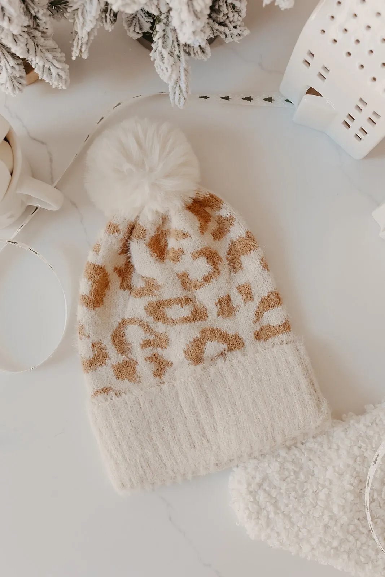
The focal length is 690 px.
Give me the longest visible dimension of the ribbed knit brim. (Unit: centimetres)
20.6 centimeters.

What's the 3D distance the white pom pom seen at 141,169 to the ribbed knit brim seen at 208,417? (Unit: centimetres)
23.4 centimeters.

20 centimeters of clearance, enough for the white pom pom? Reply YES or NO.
YES.

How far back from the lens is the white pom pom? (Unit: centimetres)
61.3 centimeters.

